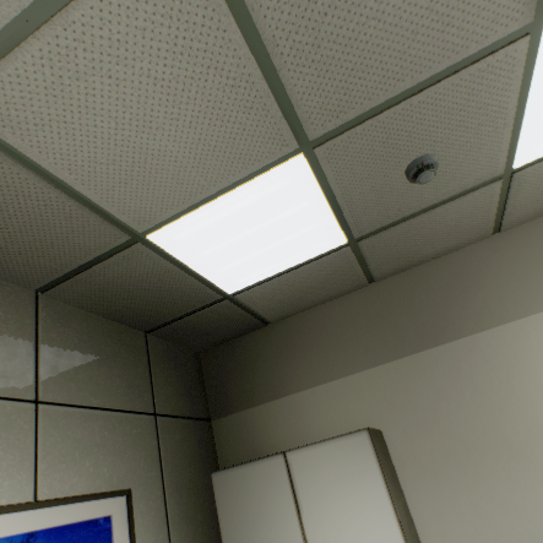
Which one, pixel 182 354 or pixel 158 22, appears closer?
pixel 158 22

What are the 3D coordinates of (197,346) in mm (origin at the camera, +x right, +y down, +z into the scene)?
(-715, 736, 3711)

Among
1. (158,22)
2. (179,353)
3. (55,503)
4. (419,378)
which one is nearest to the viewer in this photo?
(158,22)

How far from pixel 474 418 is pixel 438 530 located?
0.81 m

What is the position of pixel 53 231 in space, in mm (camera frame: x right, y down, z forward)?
(-1096, -194, 1957)

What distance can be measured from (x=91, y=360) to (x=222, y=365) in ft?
4.73

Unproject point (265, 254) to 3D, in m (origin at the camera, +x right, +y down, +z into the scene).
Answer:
(-0.05, -0.10, 2.62)

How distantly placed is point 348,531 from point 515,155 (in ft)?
8.01

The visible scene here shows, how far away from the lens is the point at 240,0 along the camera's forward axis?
4.42 ft

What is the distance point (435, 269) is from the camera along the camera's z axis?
3291mm

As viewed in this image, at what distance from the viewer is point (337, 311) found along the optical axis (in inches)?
137

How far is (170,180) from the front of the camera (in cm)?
188

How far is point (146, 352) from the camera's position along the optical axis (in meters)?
3.09

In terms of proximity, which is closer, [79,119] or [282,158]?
[79,119]

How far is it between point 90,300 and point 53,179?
42.3 inches

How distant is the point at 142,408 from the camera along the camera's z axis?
2.76 m

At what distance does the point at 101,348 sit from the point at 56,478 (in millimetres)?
904

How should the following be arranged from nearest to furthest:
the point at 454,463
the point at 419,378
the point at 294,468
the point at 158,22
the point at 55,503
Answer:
the point at 158,22, the point at 55,503, the point at 294,468, the point at 454,463, the point at 419,378

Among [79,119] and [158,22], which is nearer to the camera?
[158,22]

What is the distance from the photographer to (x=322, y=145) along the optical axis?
6.37 ft

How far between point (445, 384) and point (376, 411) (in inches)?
21.6

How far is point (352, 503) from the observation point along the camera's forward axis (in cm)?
232

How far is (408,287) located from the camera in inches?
131
